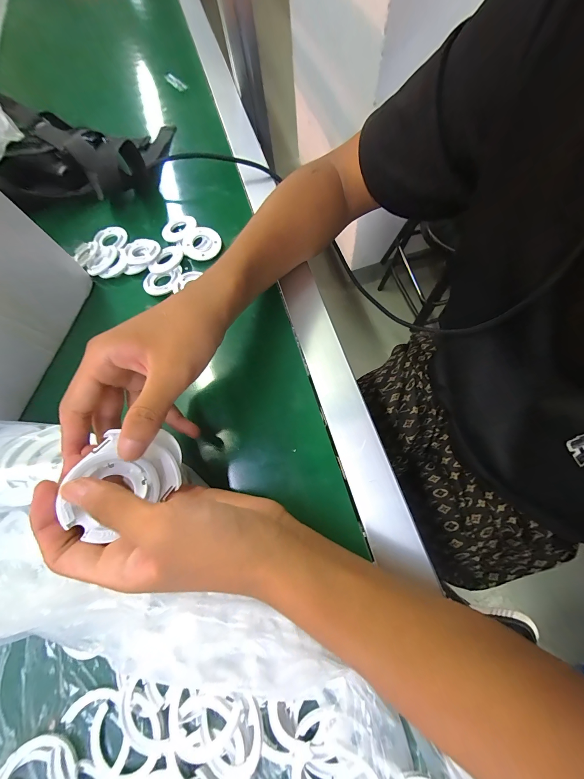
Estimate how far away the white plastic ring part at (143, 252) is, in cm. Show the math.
Edges: (125, 250), (160, 250)
Real span ≈ 4.2 cm
Span in the image = 160 − 125 = 35 px
Focal length ≈ 280 px
Depth = focal length × real span / span in the image = 280 × 4.2 / 35 = 33.6 cm
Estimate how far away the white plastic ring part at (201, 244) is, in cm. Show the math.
Edges: (181, 244), (222, 244)
Real span ≈ 4.8 cm
Span in the image = 222 − 181 = 41 px
Depth = focal length × real span / span in the image = 280 × 4.8 / 41 = 32.8 cm
